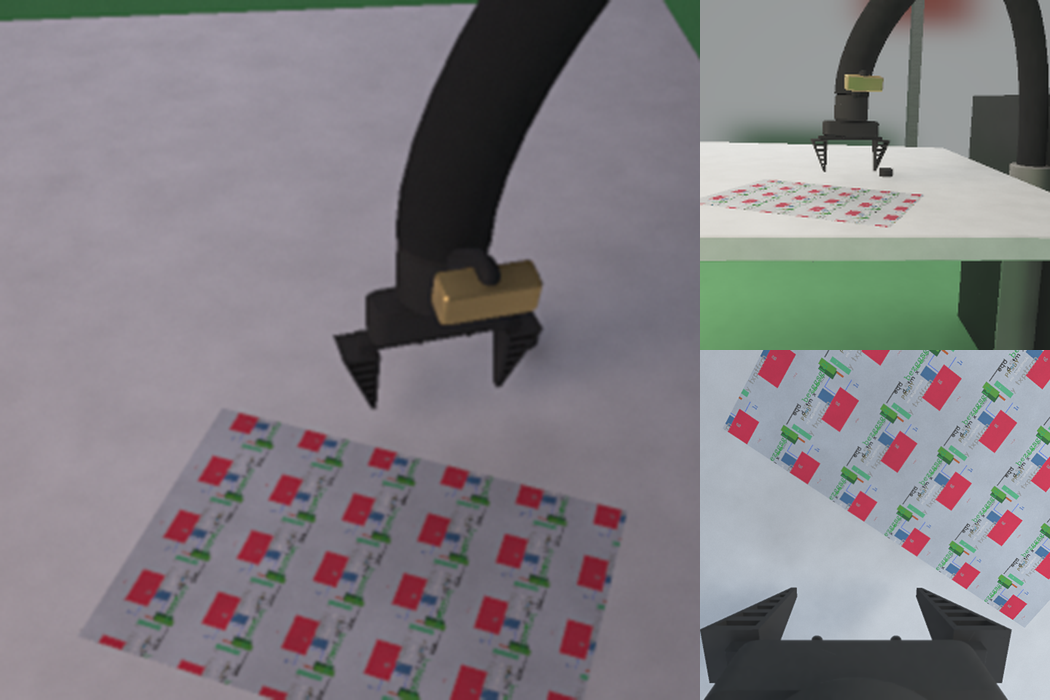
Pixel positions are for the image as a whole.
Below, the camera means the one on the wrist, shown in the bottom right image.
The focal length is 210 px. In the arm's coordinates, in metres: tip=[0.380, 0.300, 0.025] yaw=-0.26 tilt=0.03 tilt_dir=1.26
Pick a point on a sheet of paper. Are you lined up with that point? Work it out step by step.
Sheet of paper: pixel (942, 455)
Where the gripper would land: (856, 580)
Gap right in the image ≈ 0.065 m
Gap up in the image ≈ 0.101 m
Image right, in the arm's axes = (cos(yaw), sin(yaw)) = (cos(-0.26), sin(-0.26)) = (0.966, -0.257)
Image up, in the arm's axes = (-sin(yaw), cos(yaw)) = (0.257, 0.966)
Move = gap right × image right + gap up × image up = 0.065 × (0.966, -0.257) + 0.101 × (0.257, 0.966) = (0.089, 0.081) m
New position = tip + move = (0.380, 0.300) + (0.089, 0.081) = (0.469, 0.381) m
Length of the move = √(0.089² + 0.081²) = 0.120 m
Lined up (within 0.02 m)? 0.120 ≥ 0.02, so no
